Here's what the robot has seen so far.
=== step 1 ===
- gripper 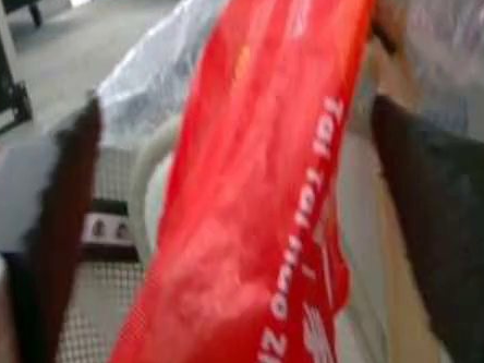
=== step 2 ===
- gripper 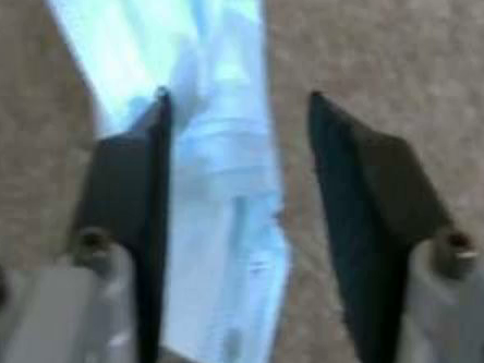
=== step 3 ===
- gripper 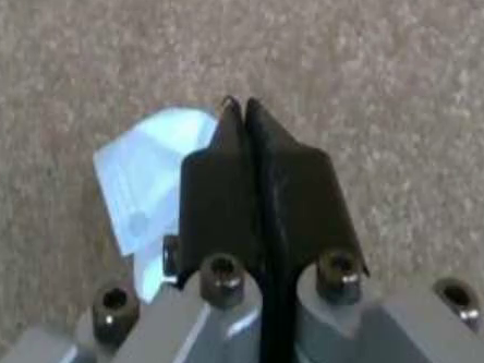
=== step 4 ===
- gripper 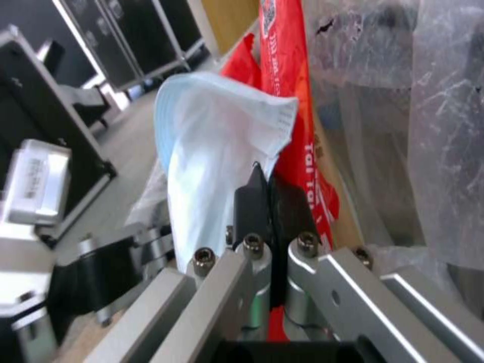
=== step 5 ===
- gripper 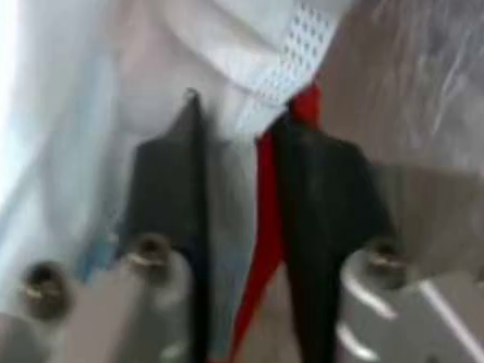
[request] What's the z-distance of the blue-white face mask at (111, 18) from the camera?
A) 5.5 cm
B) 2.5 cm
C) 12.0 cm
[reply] C) 12.0 cm
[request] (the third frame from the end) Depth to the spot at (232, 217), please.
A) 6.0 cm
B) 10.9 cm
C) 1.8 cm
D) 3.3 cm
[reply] B) 10.9 cm
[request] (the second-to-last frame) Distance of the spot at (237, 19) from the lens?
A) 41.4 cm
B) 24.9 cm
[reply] A) 41.4 cm
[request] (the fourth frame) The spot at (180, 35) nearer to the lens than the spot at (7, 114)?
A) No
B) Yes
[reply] A) No
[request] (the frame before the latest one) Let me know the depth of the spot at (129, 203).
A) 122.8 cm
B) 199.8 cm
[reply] A) 122.8 cm
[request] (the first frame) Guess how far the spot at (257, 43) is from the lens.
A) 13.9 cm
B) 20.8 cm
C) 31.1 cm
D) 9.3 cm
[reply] A) 13.9 cm
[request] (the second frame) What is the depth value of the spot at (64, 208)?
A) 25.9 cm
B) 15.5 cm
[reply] B) 15.5 cm
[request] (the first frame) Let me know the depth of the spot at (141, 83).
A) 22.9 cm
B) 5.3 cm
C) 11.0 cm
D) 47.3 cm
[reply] A) 22.9 cm
